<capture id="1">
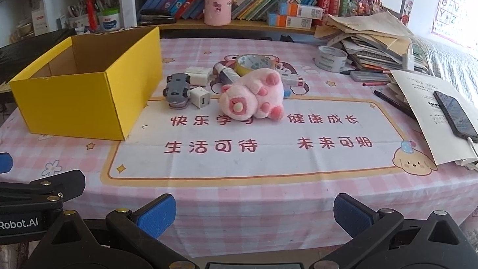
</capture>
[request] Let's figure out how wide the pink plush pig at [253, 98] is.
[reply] 0.099 m
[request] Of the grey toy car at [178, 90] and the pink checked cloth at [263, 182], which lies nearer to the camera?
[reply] the pink checked cloth
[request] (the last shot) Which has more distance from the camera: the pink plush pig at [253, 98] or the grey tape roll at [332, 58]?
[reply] the grey tape roll
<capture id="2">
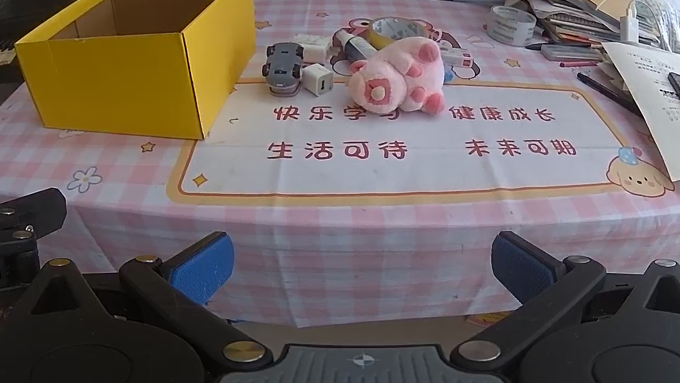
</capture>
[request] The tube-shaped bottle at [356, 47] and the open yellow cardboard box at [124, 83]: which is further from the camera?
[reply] the tube-shaped bottle
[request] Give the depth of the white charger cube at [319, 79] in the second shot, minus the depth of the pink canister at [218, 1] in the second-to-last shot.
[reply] -0.205 m
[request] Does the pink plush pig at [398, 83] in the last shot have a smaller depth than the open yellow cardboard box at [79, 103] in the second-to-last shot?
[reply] no
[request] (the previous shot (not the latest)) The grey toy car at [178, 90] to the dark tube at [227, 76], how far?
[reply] 0.108 m
